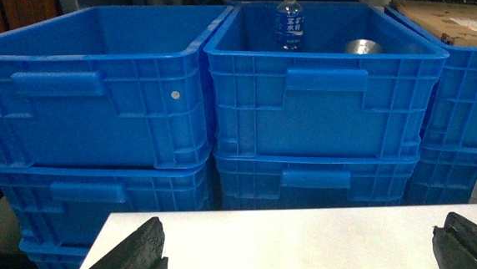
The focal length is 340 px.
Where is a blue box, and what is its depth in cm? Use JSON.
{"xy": [63, 205], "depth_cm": 50.0}
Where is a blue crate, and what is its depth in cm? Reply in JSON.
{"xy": [319, 101], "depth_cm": 45.1}
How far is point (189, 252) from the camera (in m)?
0.411
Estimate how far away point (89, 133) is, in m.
0.439
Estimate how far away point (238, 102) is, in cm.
45.7
